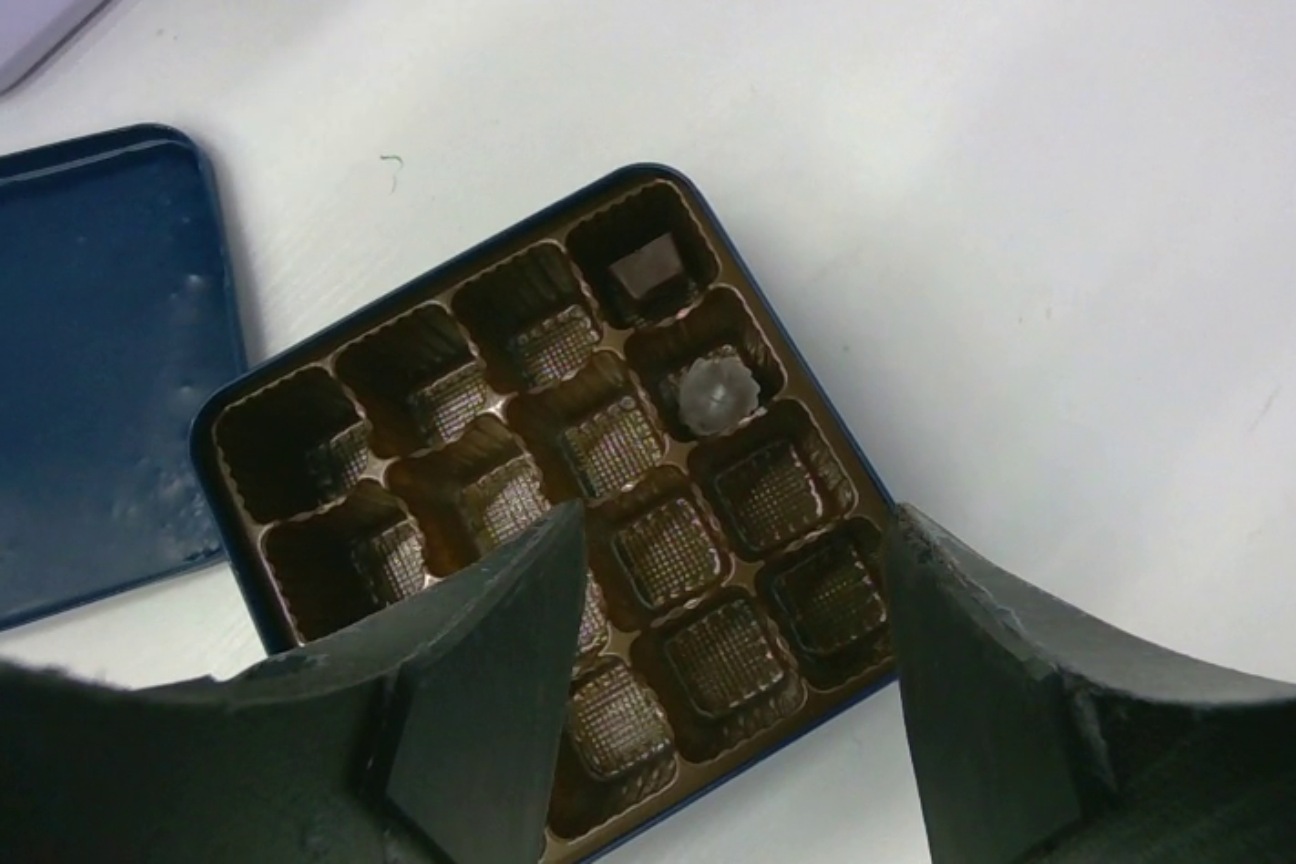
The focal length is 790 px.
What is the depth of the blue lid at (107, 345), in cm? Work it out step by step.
True size ≈ 19.0 cm
Opposite edges: (107, 133), (107, 593)
Apparent size = 593 − 133 = 460 px
Distance from the camera = focal length × true size / apparent size = 790 × 19.0 / 460 = 32.6 cm
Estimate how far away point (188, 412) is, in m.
0.304
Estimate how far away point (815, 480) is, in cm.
28.4
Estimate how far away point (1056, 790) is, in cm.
6.7
